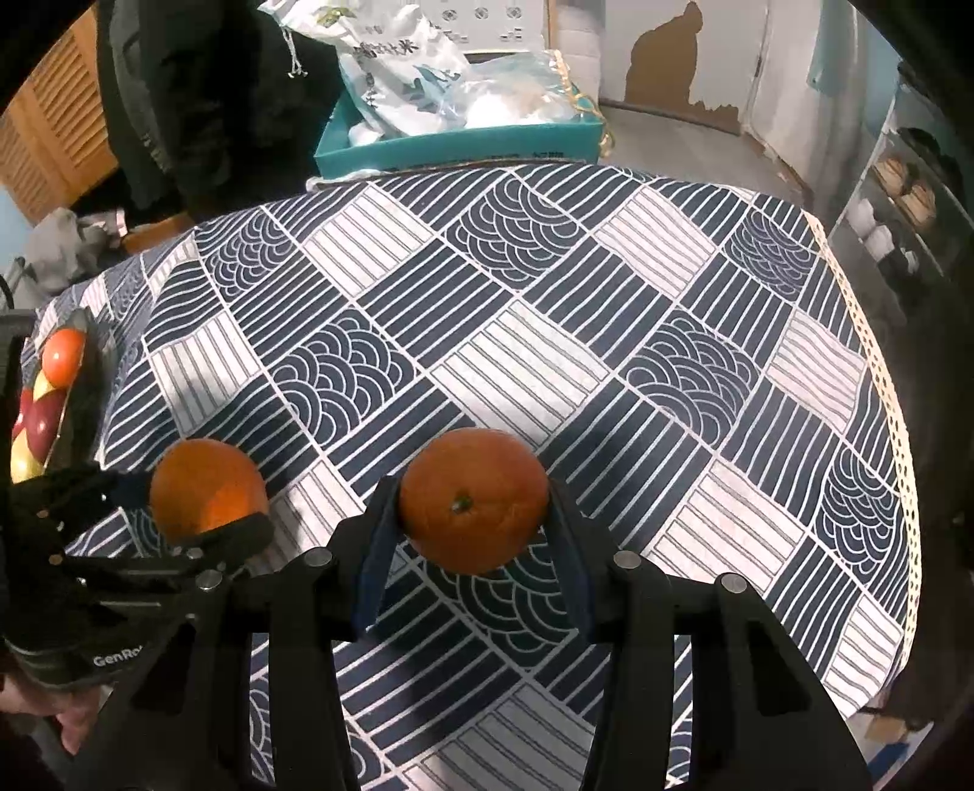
Prompt: Please state where the dark coat is relative to the camera as three numbers (x, y, z) in cm, using axes x forward, y left, z up.
Response: (41.8, 38.3, 44.9)

